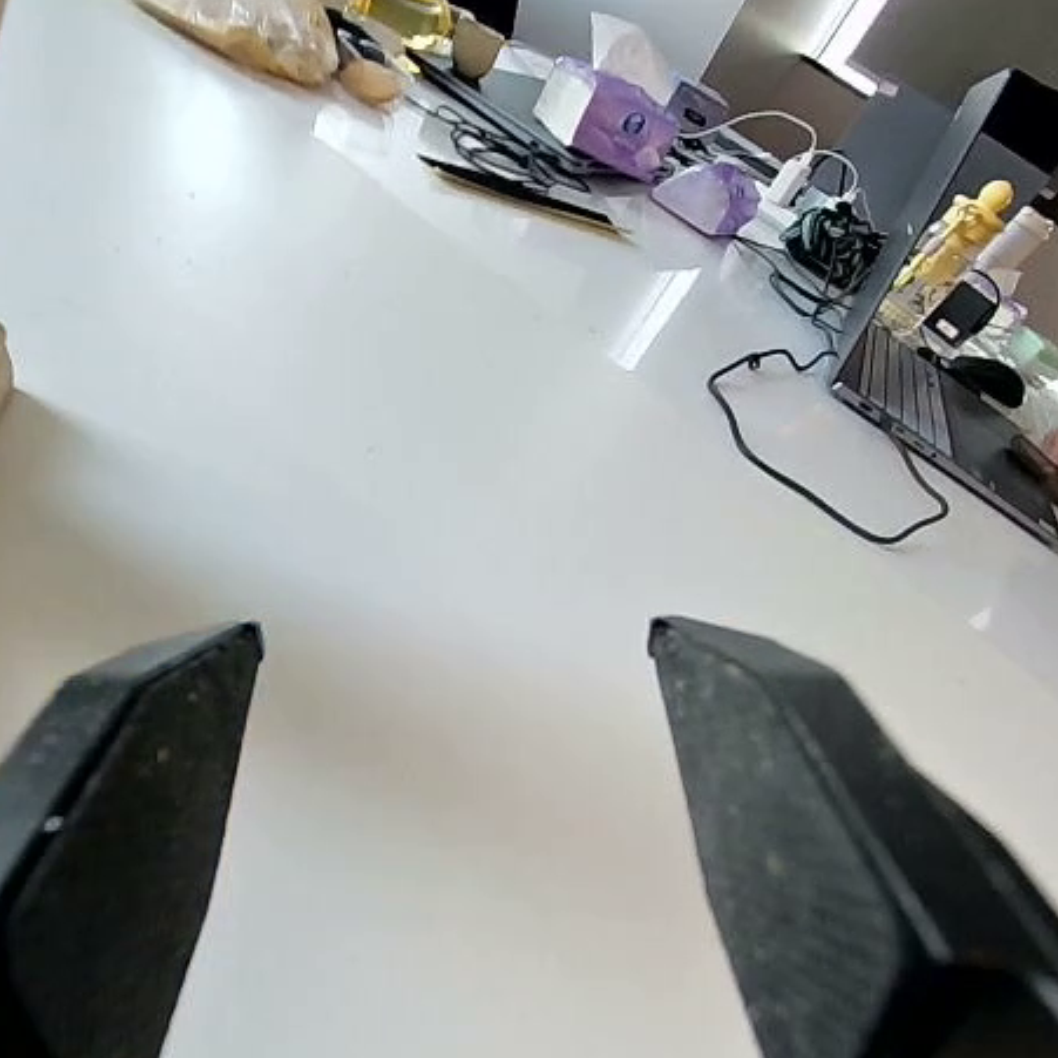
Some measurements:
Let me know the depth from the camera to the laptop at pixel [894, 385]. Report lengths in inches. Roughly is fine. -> Close to 26 inches.
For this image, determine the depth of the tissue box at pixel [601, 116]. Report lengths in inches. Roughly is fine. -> 27 inches.
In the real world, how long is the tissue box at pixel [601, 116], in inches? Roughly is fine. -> Around 5 inches, longest side.
